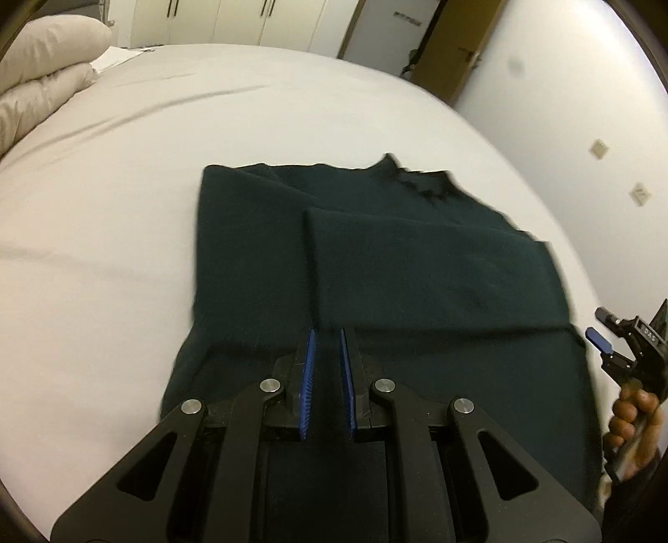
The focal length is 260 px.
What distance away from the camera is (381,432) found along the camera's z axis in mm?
70

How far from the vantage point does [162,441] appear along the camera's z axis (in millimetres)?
49

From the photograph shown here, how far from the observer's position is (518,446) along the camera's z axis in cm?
4.6

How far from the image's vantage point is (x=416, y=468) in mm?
45

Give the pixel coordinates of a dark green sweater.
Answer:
(418, 267)

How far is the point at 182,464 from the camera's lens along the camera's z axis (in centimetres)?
4.4

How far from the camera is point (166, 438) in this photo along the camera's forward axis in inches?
1.96

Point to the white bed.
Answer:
[125,188]
